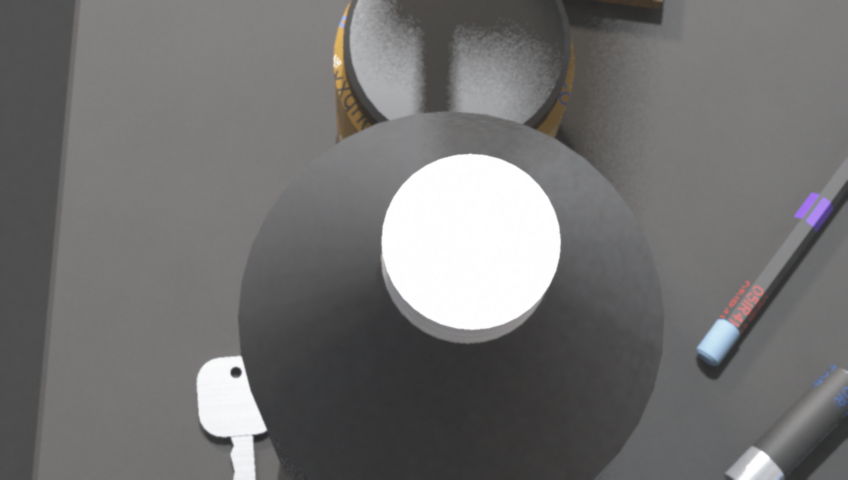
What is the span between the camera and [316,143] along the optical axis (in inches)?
26.31

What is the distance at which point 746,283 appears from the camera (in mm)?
658

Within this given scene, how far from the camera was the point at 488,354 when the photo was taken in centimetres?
36.8

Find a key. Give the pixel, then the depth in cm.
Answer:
[230,411], 64.6 cm

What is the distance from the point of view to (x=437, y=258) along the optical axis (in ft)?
1.13

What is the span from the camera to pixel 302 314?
0.40 m

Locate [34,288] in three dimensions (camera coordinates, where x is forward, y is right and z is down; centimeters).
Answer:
(127.0, -24.2, 3.0)

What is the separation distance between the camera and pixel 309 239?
0.40m

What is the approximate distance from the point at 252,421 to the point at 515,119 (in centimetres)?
14.4

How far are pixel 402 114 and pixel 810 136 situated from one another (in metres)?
0.17

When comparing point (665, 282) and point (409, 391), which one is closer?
point (409, 391)

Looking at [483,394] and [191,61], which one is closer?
[483,394]

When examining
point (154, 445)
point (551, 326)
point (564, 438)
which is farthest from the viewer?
point (154, 445)

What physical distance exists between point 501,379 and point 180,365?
0.29m

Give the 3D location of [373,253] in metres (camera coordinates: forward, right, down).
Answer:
(0.372, -0.009, 0.002)

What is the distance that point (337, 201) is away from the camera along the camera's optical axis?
1.308ft

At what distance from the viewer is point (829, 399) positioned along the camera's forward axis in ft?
2.10

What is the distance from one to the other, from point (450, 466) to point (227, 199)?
283 mm
